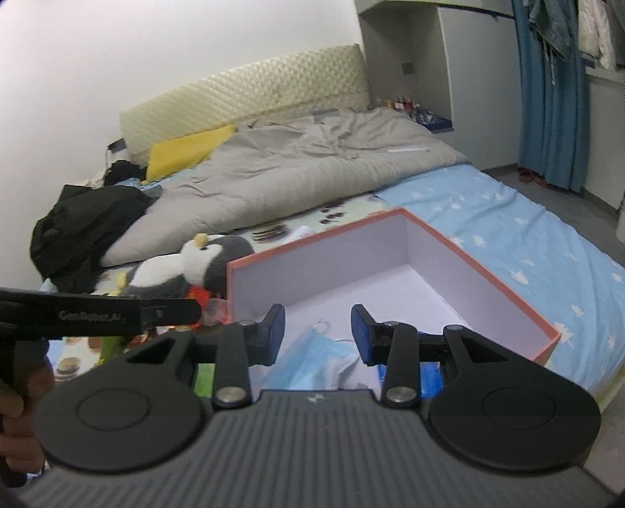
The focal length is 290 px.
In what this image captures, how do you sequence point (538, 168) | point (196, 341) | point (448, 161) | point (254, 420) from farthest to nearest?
point (538, 168), point (448, 161), point (196, 341), point (254, 420)

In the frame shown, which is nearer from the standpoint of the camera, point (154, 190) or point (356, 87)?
point (154, 190)

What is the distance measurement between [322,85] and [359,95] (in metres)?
0.277

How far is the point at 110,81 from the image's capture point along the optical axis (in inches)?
59.36

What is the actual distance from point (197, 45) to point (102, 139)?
1033 mm

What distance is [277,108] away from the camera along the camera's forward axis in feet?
5.952

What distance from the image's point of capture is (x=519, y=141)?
1.809 meters

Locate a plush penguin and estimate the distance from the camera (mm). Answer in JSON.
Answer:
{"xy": [203, 262], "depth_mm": 492}

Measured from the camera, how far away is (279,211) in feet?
2.476

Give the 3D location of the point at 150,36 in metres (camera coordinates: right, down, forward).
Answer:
(-1.197, -1.476, 1.433)

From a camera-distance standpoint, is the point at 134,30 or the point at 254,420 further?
the point at 134,30

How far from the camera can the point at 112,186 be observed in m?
0.947

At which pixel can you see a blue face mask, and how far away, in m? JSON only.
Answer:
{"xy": [313, 364], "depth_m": 0.325}

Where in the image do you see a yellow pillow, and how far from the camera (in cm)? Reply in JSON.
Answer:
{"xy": [188, 151], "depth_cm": 166.1}

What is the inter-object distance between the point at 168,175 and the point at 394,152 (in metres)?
1.357

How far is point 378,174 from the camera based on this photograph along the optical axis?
0.801 meters

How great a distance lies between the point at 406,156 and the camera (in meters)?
0.889

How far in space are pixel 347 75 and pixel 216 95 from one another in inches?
35.85

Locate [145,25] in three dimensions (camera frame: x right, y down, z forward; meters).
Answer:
(-1.243, -1.570, 1.374)

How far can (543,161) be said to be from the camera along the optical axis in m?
1.644
